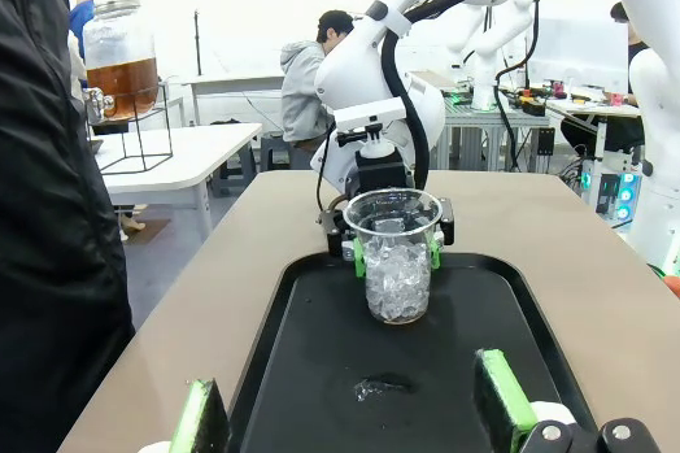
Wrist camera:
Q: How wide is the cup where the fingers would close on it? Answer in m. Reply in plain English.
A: Approximately 0.084 m.
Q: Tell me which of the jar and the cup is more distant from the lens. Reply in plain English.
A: the jar
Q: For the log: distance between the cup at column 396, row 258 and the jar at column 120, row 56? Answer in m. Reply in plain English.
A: About 0.776 m, straight-line.
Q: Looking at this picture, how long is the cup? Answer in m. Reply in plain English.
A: Approximately 0.130 m.
